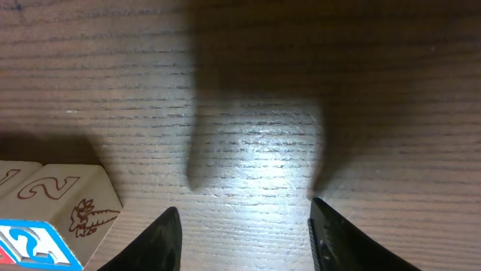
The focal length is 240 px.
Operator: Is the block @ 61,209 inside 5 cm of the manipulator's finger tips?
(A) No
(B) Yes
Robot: (A) No
